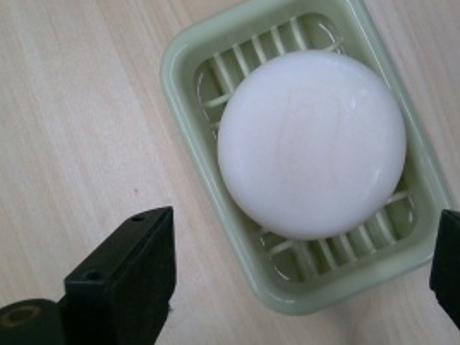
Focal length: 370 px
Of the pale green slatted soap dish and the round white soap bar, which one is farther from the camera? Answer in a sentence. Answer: Of the round white soap bar and the pale green slatted soap dish, the more remote from the camera is the pale green slatted soap dish.
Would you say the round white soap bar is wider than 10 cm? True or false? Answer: false
